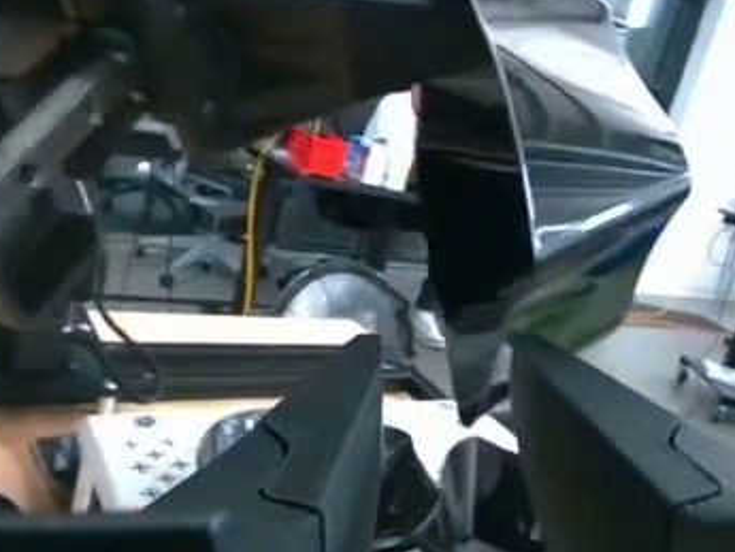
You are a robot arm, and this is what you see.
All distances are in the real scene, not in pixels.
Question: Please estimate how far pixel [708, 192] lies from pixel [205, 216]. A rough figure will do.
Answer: 3.78 m

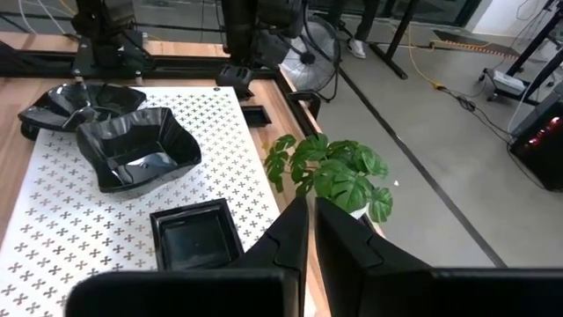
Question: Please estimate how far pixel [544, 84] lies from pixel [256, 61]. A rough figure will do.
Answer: 3.61 m

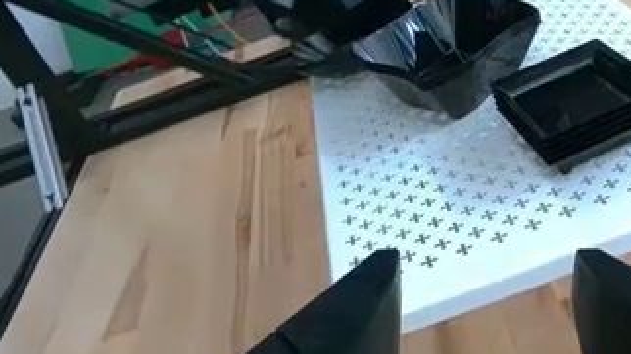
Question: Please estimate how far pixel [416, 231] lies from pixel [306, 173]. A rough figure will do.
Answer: 0.35 m

